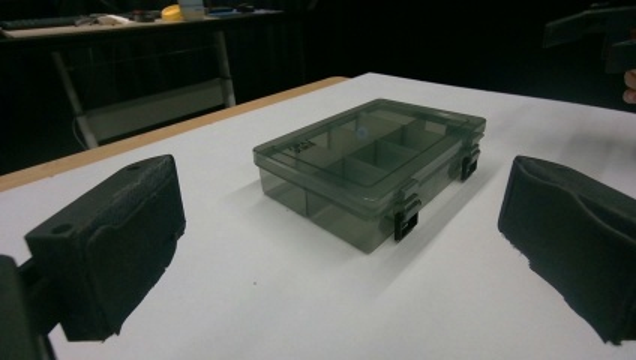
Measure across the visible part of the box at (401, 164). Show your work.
Real span ≈ 20.3 cm
Edges: (289, 208), (482, 133)
Span in the image = √((482 − 289)² + (208 − 133)²) = 207 px
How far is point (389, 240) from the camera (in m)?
0.251
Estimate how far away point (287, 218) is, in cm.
27.9
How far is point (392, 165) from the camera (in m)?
0.310
